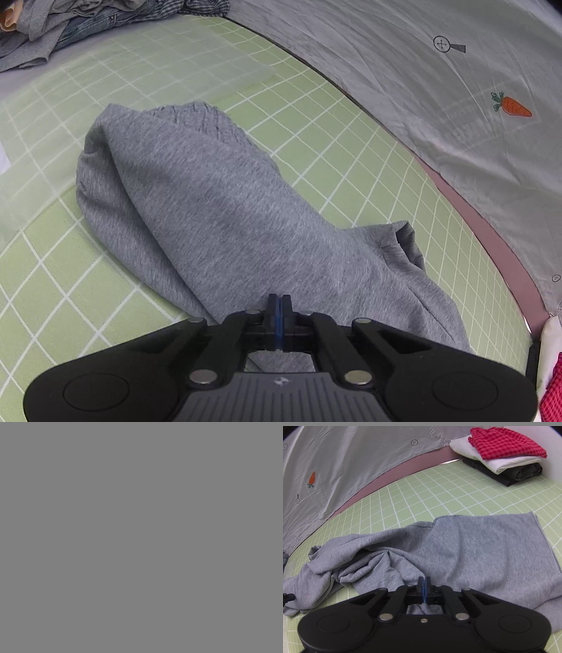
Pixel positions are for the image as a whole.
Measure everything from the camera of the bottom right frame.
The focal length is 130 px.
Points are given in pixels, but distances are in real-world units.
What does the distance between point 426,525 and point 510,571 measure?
0.546ft

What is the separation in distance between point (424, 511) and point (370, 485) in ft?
1.015

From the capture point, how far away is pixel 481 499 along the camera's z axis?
27.8 centimetres

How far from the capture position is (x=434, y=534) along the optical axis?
232mm

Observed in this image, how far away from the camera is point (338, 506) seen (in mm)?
440

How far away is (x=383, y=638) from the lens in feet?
0.132

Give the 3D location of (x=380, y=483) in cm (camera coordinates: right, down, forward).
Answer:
(-17.9, -25.3, 45.4)

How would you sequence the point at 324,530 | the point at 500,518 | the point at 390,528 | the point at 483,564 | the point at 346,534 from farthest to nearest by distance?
the point at 324,530 > the point at 346,534 > the point at 390,528 > the point at 500,518 > the point at 483,564

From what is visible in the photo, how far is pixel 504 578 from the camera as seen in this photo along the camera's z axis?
0.543ft

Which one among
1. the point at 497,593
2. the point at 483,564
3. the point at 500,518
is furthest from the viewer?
the point at 500,518

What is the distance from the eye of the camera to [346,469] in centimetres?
36.0

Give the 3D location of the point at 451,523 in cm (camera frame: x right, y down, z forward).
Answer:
(5.0, -4.5, 24.1)

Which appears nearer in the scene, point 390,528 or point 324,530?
point 390,528

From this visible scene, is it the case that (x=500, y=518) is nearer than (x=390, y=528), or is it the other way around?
(x=500, y=518)

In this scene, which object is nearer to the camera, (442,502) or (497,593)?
(497,593)

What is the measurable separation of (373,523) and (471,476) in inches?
13.07

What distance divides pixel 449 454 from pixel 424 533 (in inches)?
17.39

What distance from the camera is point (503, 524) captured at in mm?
216

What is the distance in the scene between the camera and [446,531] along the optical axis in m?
0.232

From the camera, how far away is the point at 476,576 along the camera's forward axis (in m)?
0.176

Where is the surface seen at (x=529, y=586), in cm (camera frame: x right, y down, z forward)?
(16.0, 6.1, 14.4)

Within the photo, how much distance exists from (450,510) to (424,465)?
12.34 inches

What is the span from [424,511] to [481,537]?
0.146 metres
